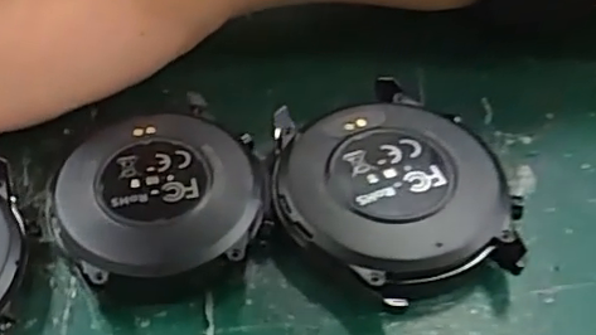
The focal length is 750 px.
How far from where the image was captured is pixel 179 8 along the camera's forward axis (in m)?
0.167

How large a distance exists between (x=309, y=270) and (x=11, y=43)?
0.076 meters

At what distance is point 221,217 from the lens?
146 mm

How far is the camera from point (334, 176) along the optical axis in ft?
0.505

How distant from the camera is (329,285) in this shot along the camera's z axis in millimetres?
144

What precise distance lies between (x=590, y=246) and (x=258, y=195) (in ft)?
0.213

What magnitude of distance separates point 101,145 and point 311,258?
52 millimetres

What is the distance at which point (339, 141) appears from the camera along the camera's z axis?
0.160m

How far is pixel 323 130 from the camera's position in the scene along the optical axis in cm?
16.4

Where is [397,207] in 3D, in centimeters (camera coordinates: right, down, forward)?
(1.8, 0.8, 14.9)

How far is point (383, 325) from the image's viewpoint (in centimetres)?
14.4

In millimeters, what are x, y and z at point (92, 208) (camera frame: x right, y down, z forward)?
(-42, 8, 148)

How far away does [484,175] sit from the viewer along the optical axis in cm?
15.4

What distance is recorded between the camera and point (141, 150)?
15.7cm

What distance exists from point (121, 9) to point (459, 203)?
7.9 centimetres

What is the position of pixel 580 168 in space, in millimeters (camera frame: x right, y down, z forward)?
(59, 0, 174)
